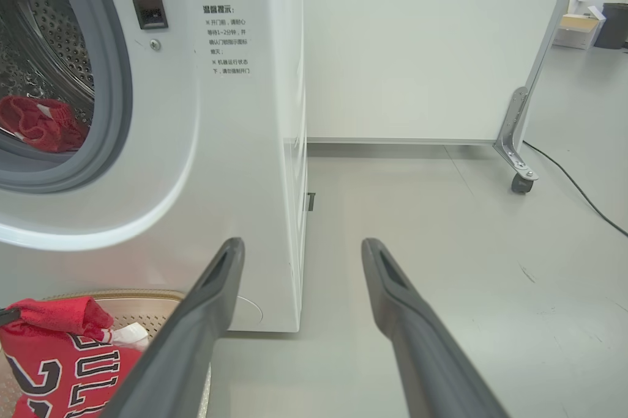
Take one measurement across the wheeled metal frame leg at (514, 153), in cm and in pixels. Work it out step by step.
Real span ≈ 23.3 cm
Opposite edges: (509, 104), (519, 193)
Apparent span = √((519 - 509)² + (193 - 104)²) = 90 px
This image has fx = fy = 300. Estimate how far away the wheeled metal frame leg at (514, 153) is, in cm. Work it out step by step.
Distance = focal length · real span / apparent span = 300 · 23.3 / 90 = 77.7 cm
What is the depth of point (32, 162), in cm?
32.9
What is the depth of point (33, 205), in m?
0.336
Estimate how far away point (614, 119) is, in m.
1.050
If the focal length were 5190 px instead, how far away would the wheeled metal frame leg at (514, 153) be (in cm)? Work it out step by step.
Distance = focal length · real span / apparent span = 5190 · 23.3 / 90 = 1343.6 cm
